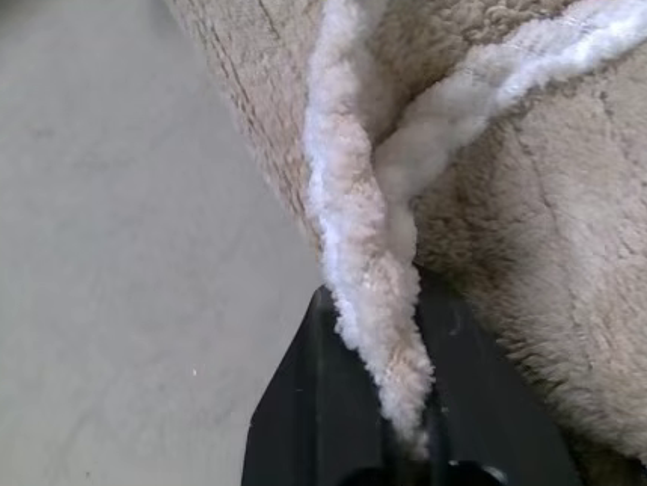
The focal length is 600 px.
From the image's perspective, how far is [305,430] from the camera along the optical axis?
2.42 inches

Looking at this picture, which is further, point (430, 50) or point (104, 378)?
point (104, 378)

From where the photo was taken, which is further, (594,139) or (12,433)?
(12,433)

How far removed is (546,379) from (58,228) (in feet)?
0.447

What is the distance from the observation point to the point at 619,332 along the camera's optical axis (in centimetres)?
7.7

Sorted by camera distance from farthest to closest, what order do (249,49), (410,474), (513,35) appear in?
(249,49), (513,35), (410,474)

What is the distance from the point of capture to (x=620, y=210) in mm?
81

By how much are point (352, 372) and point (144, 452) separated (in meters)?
0.094

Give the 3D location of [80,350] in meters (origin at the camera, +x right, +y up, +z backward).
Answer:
(-0.062, -0.028, -0.152)

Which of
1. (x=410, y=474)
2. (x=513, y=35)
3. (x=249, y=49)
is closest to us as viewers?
(x=410, y=474)

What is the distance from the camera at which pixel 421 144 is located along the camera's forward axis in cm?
8.8

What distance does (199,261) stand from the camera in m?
0.147

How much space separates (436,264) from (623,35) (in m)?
0.041

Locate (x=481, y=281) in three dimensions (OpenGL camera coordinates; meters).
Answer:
(0.023, -0.006, -0.086)

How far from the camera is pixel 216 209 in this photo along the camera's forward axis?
14.8 cm

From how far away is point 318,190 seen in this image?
0.075 meters

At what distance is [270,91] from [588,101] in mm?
57

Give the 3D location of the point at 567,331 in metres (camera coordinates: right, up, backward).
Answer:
(0.033, -0.012, -0.080)

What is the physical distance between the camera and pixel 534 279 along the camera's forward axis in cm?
8.4

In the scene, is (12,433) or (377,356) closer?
(377,356)

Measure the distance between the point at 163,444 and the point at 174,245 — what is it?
0.048m

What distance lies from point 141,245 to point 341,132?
0.092 m

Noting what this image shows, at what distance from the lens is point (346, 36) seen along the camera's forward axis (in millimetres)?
84
